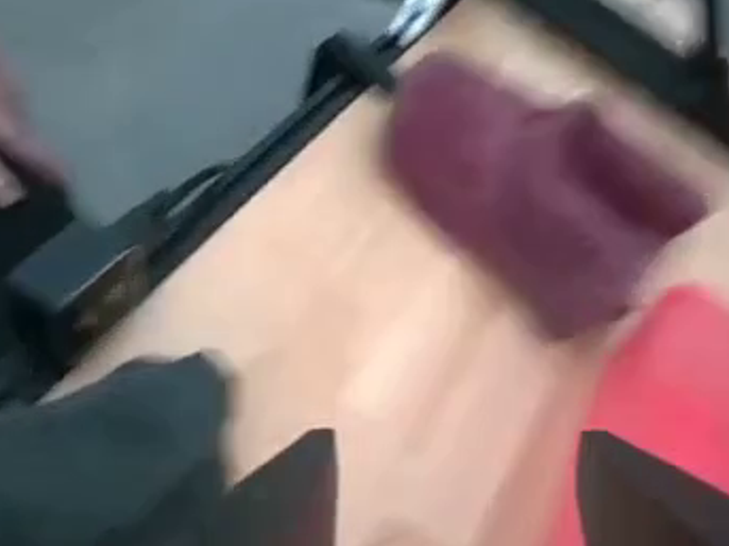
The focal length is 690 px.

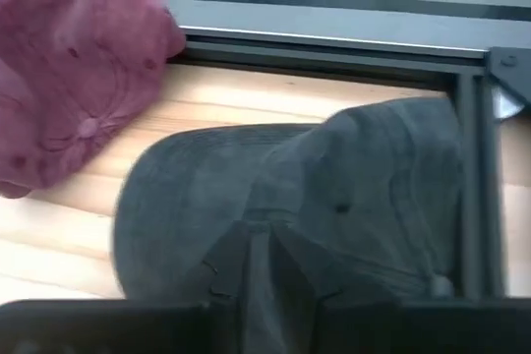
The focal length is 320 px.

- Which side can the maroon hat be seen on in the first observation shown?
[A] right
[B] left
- [A]
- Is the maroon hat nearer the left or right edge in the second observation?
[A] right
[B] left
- [B]
